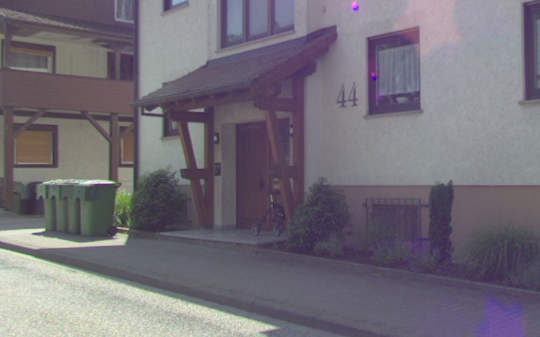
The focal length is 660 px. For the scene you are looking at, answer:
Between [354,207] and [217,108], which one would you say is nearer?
[354,207]

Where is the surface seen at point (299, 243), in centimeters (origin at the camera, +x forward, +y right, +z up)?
(995, 45, -108)

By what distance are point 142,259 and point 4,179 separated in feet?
46.4

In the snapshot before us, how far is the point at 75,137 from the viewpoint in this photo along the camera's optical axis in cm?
2490

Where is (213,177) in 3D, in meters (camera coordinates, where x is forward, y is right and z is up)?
(13.44, -1.06, -0.16)

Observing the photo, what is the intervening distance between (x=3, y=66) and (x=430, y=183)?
15.6 metres

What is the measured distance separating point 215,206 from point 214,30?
3422mm

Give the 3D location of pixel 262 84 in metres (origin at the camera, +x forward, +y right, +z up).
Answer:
(10.08, -0.10, 1.23)

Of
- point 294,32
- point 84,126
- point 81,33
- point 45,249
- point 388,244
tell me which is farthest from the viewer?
point 84,126

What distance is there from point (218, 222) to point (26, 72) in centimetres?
1377

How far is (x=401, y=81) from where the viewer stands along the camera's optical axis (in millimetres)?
10054

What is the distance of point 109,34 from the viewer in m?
23.1

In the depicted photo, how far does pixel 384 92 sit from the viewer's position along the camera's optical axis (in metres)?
10.4

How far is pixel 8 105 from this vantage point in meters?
20.9

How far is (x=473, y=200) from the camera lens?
346 inches

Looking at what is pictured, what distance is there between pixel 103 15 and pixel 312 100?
16.4 m

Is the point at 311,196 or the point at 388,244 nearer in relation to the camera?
the point at 388,244

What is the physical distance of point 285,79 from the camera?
1060 centimetres

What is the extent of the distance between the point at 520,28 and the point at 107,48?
18.5 metres

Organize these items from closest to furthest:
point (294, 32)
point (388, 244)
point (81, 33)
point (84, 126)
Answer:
1. point (388, 244)
2. point (294, 32)
3. point (81, 33)
4. point (84, 126)

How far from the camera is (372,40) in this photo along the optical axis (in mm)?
10354

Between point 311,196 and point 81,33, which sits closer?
point 311,196

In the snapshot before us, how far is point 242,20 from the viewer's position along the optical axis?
12.8 metres
